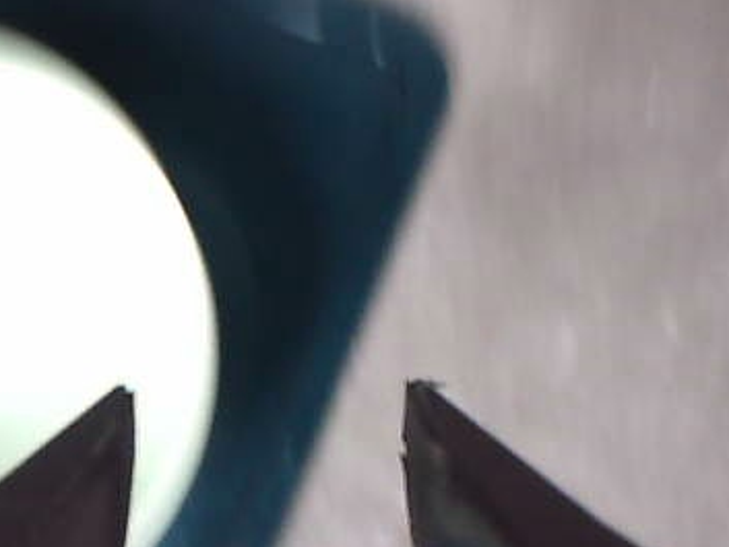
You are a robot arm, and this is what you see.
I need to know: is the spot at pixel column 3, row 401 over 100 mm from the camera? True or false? True.
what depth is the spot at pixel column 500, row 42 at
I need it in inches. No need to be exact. 11 in.
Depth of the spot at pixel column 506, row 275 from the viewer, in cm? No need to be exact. 27 cm.
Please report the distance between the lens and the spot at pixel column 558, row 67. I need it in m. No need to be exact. 0.27 m.
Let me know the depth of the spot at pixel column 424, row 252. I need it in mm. 268 mm.
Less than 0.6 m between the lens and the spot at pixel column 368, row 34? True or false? True.
